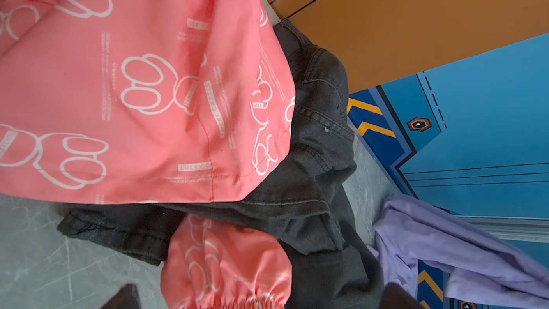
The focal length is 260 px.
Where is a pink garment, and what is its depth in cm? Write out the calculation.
Pixel: (226, 267)
Opposite edges: (162, 294), (291, 275)
Size in the image = sqrt((291 - 162)^2 + (294 - 275)^2) = 130 px
True size ≈ 9.4 cm
Distance from the camera = focal length * true size / size in the image = 260 * 9.4 / 130 = 18.8 cm
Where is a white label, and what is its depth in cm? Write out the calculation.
Pixel: (184, 167)
Opposite edges: (177, 168), (211, 165)
Size in the image = sqrt((211 - 177)^2 + (168 - 165)^2) = 34 px
True size ≈ 2.7 cm
Distance from the camera = focal length * true size / size in the image = 260 * 2.7 / 34 = 20.6 cm
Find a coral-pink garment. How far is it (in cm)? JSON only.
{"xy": [114, 90], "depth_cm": 17.1}
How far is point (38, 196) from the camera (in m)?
0.166
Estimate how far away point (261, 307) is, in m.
0.176
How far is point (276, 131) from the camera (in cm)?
23.3
